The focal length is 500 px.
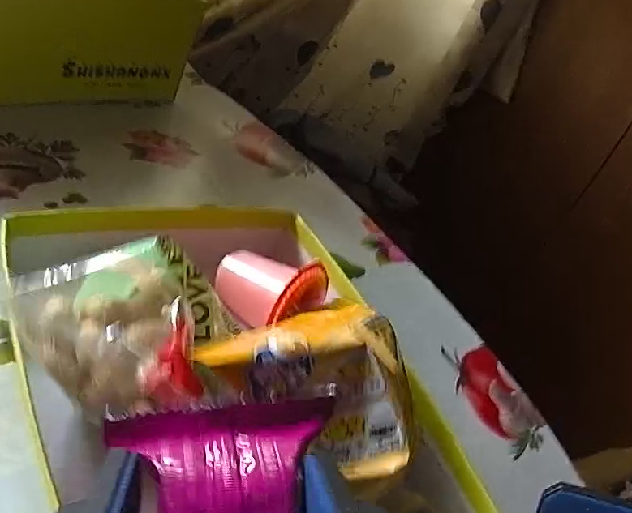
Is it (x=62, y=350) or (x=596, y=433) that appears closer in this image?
(x=62, y=350)

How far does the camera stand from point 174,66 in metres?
0.379

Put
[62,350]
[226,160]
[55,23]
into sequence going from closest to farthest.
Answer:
[62,350] < [55,23] < [226,160]

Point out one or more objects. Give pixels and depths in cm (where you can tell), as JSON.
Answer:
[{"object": "magenta foil packet", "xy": [228, 489], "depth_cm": 10.1}, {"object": "yellow-rimmed tray", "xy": [454, 432]}]

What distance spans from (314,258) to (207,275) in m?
0.061

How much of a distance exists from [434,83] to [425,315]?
63.6 cm

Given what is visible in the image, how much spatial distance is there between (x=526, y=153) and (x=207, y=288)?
85.0 centimetres

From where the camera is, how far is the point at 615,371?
786mm

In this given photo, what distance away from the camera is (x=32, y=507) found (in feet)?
0.420

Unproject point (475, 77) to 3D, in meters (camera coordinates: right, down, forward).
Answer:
(0.306, -0.338, 0.860)

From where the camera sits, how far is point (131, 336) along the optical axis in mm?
136

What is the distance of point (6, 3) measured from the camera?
0.811 ft

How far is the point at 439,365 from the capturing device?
0.288m

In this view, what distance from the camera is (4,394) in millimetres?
153

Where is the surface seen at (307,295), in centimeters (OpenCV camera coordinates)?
(-0.4, 1.7, 21.7)

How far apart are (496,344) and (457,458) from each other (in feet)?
2.683

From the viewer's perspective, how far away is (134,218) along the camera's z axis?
8.48 inches

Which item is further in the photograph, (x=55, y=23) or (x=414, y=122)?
(x=414, y=122)
